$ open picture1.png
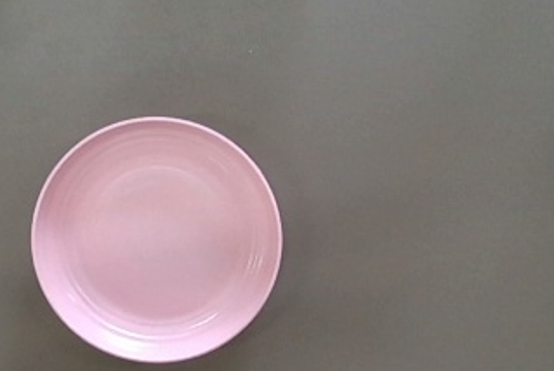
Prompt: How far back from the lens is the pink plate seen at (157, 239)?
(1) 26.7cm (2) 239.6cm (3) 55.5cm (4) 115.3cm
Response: 3

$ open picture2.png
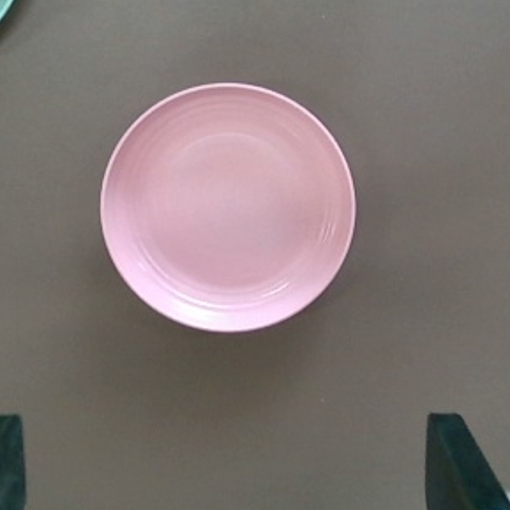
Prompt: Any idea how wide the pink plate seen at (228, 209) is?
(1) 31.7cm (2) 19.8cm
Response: 2

